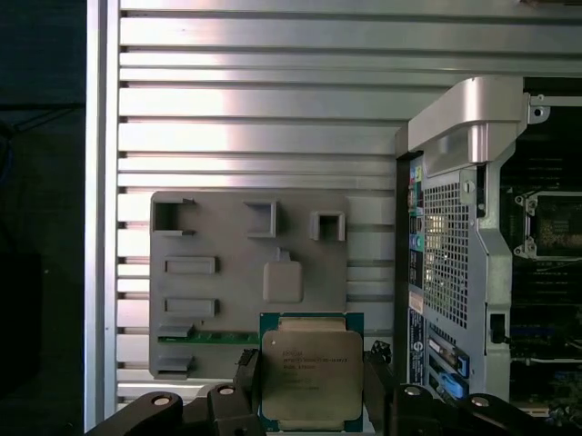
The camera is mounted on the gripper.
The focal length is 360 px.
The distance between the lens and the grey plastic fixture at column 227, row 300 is 40.0 centimeters.
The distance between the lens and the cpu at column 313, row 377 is 15.2 centimeters.
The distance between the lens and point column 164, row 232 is 36.1 centimeters.
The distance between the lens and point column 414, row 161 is 37.5 centimeters.
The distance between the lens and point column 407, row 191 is 38.6 centimeters.
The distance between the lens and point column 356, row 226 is 40.7 centimeters.
